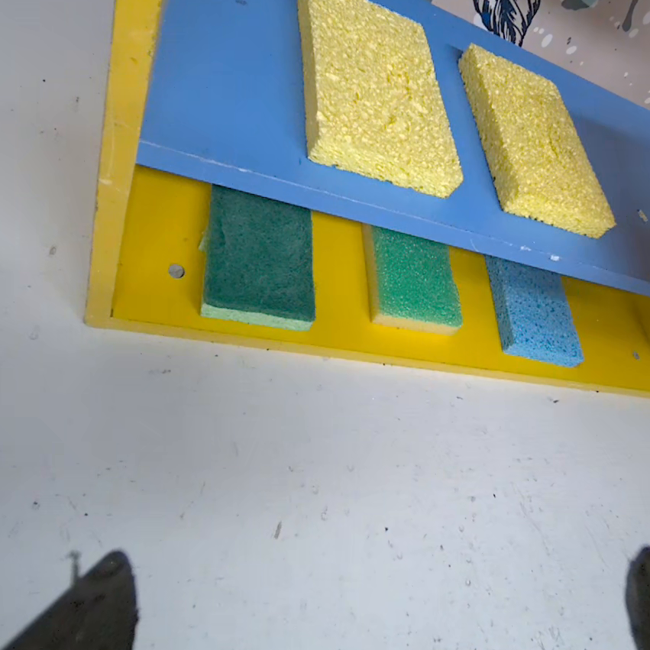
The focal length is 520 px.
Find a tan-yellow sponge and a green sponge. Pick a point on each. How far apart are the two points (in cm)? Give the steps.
Tan-yellow sponge: pixel (379, 130), depth ≈ 23.9 cm
Green sponge: pixel (257, 242), depth ≈ 33.6 cm
Offset in the image plane ≈ 9.0 cm
Depth offset = 33.6 - 23.9 = 9.7 cm
Straight-line distance = √(offset in the image plane² + depth offset²) = √(9.0² + 9.7²) = 13.2 cm
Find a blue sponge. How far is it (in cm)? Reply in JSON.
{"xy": [531, 309], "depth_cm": 43.8}
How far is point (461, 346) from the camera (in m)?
0.402
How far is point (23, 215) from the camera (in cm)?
30.5
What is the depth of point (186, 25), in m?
0.238
